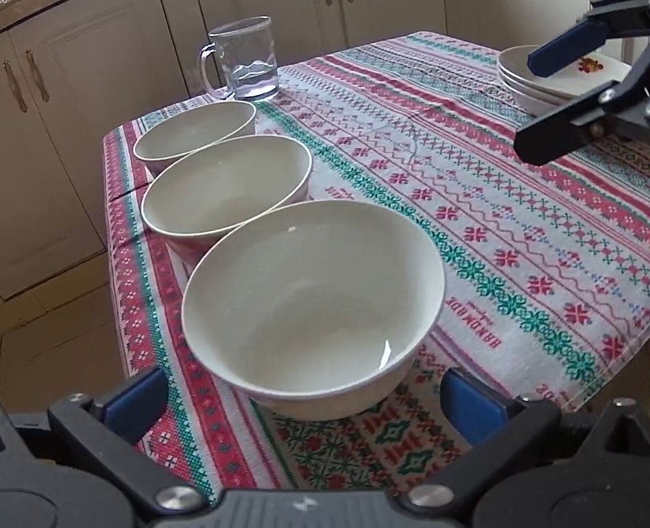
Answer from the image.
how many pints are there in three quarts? there are six pints in three quarts.
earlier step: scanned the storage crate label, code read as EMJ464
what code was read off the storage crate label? EMJ464
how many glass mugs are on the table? just one
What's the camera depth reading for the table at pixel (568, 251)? 0.236 metres
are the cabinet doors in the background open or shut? they're shut
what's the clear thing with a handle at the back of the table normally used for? drinking from
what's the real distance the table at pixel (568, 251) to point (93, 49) 1.030 metres
